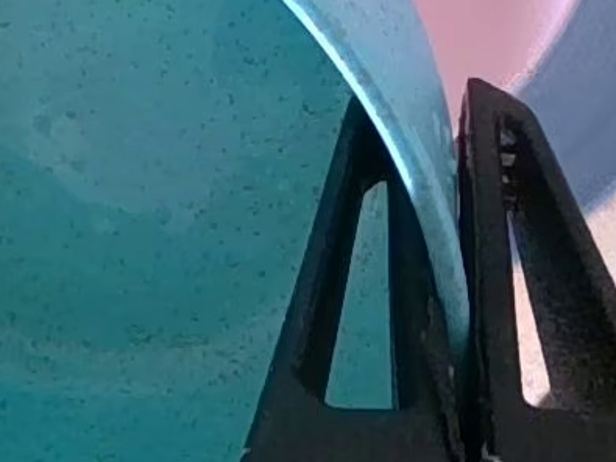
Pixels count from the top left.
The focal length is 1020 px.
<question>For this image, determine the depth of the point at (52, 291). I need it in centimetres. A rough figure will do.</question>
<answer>Roughly 18cm from the viewpoint.</answer>
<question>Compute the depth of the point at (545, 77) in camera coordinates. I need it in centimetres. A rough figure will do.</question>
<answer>About 22cm.</answer>
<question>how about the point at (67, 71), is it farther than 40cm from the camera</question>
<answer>no</answer>
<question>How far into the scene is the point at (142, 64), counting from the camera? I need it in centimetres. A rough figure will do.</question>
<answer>The depth is 16cm.</answer>
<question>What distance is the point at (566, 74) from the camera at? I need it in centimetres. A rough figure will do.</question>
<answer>22cm.</answer>
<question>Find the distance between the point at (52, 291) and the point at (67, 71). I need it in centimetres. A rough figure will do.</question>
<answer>That's roughly 4cm.</answer>
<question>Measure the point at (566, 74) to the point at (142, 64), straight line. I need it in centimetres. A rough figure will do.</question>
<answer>approx 10cm</answer>
